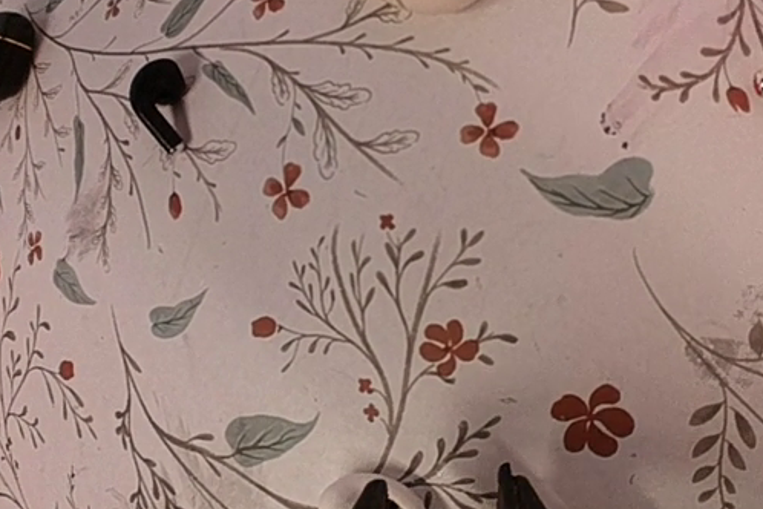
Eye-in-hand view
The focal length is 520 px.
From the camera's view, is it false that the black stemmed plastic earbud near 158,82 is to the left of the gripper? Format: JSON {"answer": "no"}
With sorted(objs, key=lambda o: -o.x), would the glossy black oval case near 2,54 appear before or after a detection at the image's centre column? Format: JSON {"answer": "after"}
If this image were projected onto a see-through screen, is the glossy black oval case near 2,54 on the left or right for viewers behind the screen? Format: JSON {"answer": "right"}
